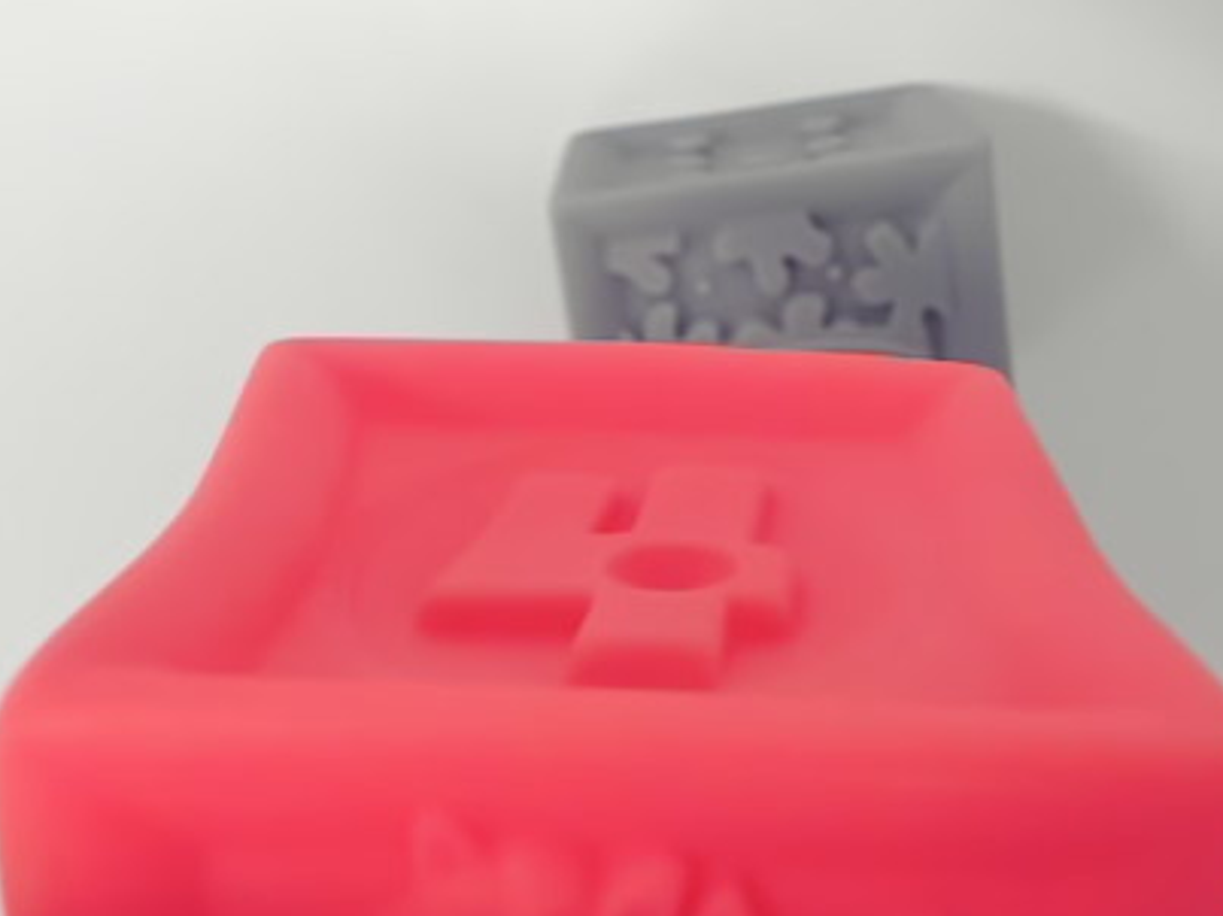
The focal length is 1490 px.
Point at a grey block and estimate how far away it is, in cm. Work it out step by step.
Position in the image: (817, 222)
Opposite edges: (564, 265), (993, 225)
Size in the image = √((993 - 564)² + (265 - 225)²) = 431 px
Real size ≈ 5.5 cm
Depth = focal length · real size / size in the image = 1490 · 5.5 / 431 = 19.0 cm
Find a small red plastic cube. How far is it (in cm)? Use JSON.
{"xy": [547, 853], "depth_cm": 6.6}
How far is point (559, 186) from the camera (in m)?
0.198
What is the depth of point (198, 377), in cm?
25.0
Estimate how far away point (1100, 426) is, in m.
0.251
